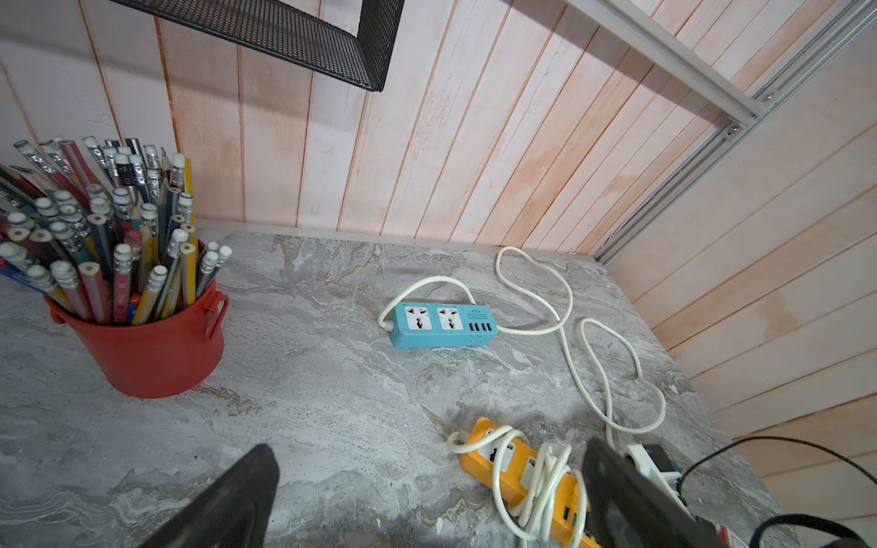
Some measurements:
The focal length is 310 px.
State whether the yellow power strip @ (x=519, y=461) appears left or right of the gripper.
right
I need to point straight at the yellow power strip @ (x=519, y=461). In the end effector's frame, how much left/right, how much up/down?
right 94 millimeters and down 219 millimeters
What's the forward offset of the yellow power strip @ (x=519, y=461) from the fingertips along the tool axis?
approximately 147 millimeters
